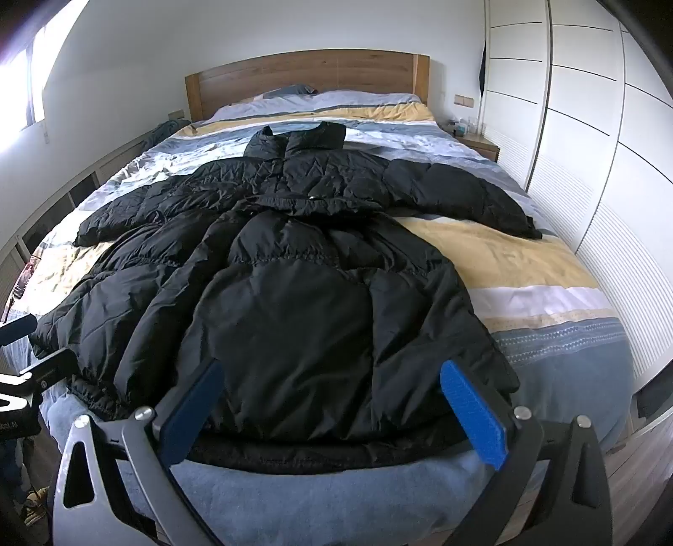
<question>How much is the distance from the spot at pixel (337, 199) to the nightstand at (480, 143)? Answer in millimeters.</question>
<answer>1740 mm</answer>
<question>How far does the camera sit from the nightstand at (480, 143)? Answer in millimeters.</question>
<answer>1416 mm</answer>
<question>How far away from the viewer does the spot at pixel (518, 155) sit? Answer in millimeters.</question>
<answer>1219 mm</answer>
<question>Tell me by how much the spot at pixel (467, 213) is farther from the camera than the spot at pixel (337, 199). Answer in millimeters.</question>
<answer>89 mm</answer>
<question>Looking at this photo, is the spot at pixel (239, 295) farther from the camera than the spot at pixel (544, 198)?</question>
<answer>no</answer>
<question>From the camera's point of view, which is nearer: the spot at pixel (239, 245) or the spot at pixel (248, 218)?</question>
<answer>the spot at pixel (239, 245)</answer>
